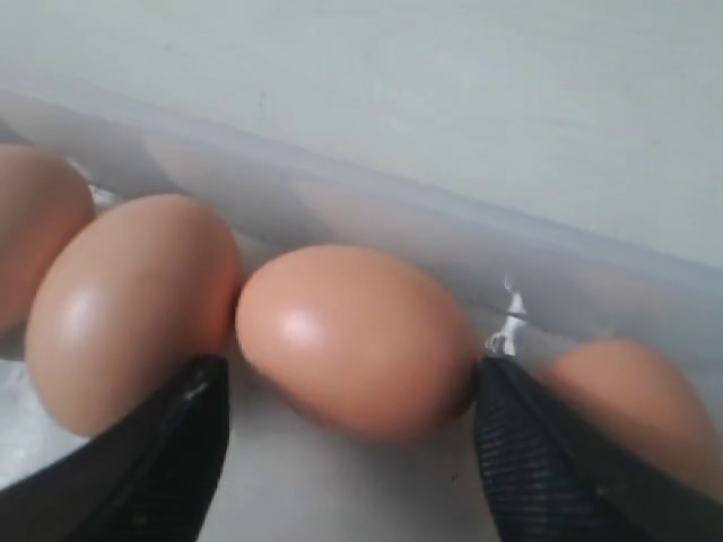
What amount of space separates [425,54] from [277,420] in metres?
0.12

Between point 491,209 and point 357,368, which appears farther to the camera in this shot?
point 491,209

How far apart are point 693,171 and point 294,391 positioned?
0.465ft

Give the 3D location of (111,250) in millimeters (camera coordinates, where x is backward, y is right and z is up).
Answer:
(-121, -54, 0)

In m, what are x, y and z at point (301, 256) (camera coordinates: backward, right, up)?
(-0.128, -0.014, -0.002)

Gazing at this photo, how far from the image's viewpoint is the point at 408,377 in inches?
4.41

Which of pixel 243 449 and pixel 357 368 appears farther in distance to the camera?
pixel 243 449

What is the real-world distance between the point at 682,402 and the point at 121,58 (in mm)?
186

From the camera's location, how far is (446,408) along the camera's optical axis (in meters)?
0.12

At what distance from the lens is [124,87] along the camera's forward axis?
0.598 feet

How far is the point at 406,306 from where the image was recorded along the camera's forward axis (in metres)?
0.12

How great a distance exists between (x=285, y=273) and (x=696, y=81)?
5.99 inches

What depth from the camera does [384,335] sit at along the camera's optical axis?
113 millimetres

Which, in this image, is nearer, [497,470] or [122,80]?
[497,470]

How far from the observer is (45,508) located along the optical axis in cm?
6.4

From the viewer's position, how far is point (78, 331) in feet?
0.39

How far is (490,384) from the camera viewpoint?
11.1cm

